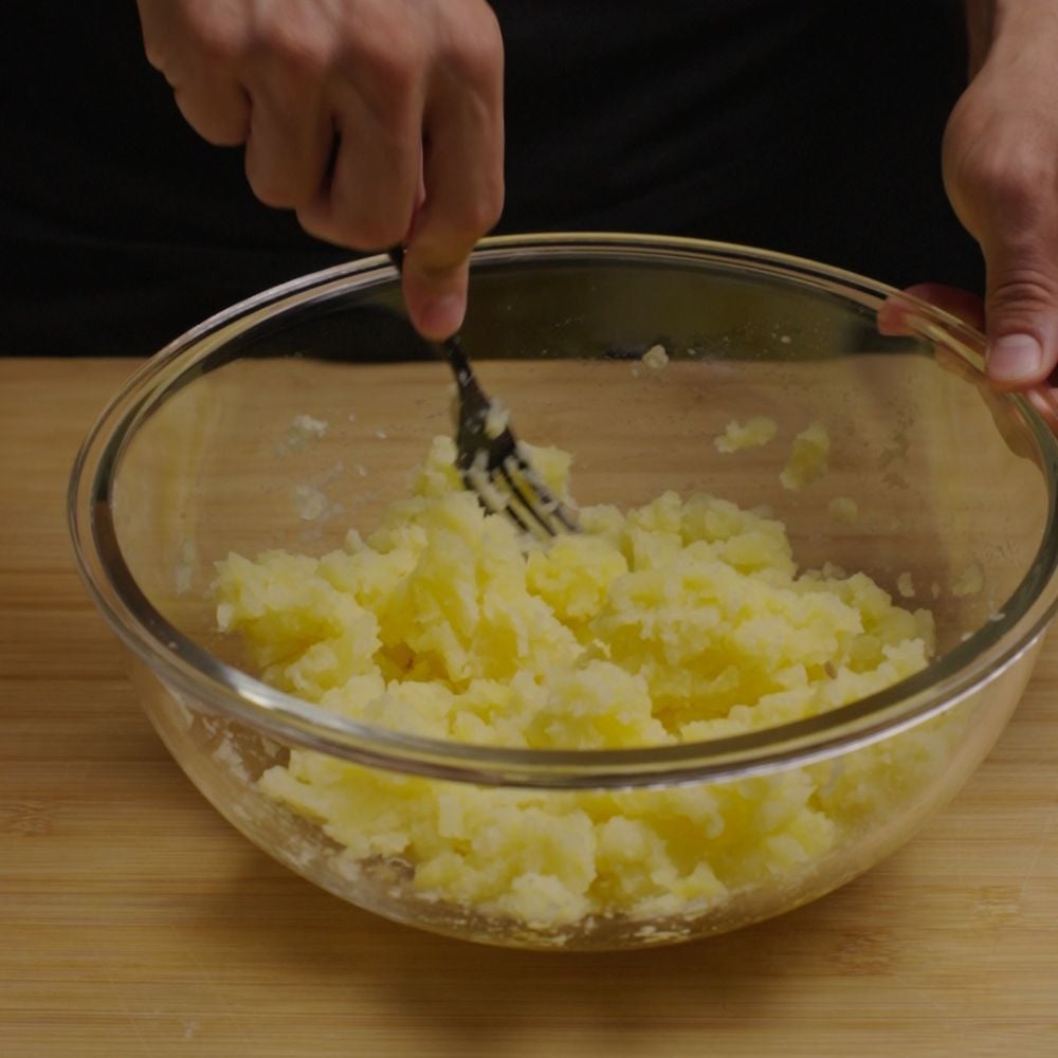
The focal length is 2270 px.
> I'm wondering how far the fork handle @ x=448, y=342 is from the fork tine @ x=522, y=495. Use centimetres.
about 5.1 cm
